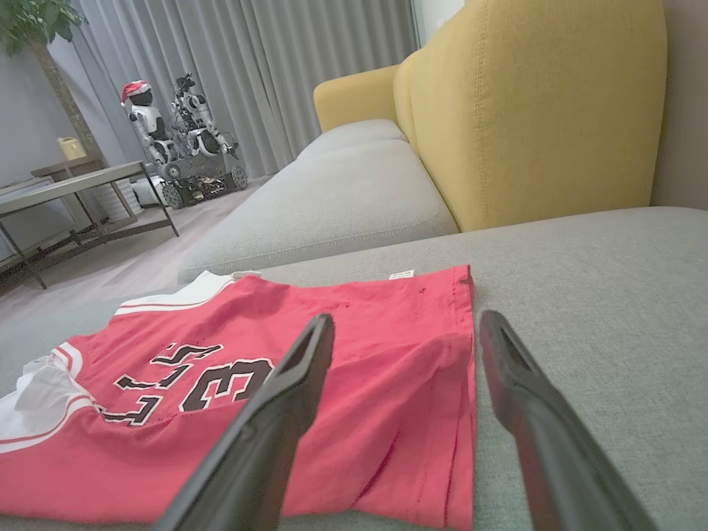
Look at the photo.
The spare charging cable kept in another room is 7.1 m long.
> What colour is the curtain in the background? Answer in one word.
Grey
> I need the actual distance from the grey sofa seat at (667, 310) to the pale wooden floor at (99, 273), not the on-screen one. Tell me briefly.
About 2401 mm apart.
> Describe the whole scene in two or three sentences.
A piece of clothing with printed lettering lies on a sofa, in front of a gripper's two dark fingers. Further back, a low table and a plant stand on the left, and robots are near a curtain.
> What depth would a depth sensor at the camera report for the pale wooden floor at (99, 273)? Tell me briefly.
Approximately 2064 mm.
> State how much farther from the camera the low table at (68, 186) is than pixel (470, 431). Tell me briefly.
1793 mm more distance.
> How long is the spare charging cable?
7.1 m
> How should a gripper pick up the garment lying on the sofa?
Pinch a fabric edge gently and lift slowly.
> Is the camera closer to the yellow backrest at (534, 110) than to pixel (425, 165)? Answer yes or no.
yes
